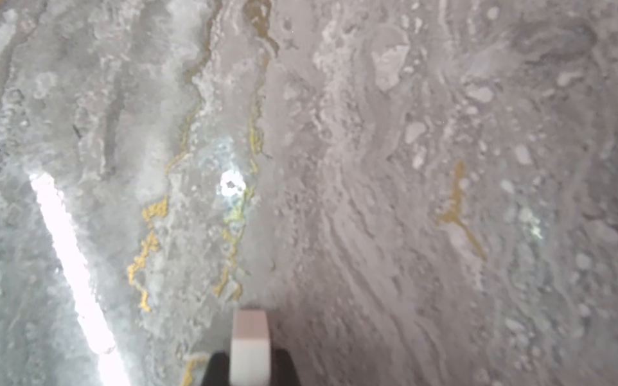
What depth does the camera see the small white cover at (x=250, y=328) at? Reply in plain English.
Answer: The small white cover at (x=250, y=328) has a depth from the camera of 92 mm.
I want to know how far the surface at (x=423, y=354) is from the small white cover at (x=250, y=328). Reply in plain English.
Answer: Taking depth into account, the surface at (x=423, y=354) and the small white cover at (x=250, y=328) are 40 mm apart.
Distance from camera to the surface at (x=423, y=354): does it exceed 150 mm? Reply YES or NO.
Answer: NO.
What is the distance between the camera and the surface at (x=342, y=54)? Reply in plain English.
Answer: The z-distance from the camera to the surface at (x=342, y=54) is 103 mm.
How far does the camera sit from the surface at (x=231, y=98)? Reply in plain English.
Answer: The depth of the surface at (x=231, y=98) is 102 mm.
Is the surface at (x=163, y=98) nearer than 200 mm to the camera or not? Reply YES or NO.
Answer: YES.
